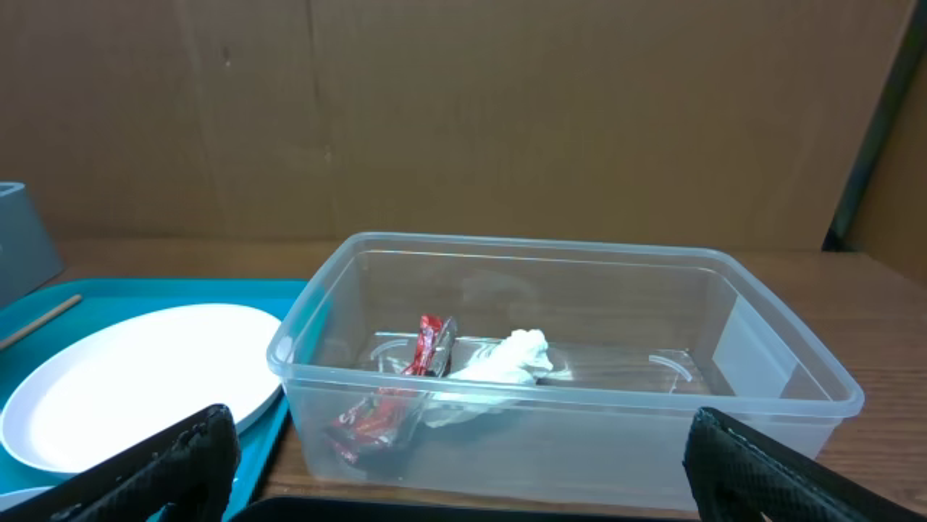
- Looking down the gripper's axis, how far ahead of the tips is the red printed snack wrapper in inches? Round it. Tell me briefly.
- Something like 5 inches.
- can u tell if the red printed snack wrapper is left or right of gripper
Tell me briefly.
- Hmm, left.
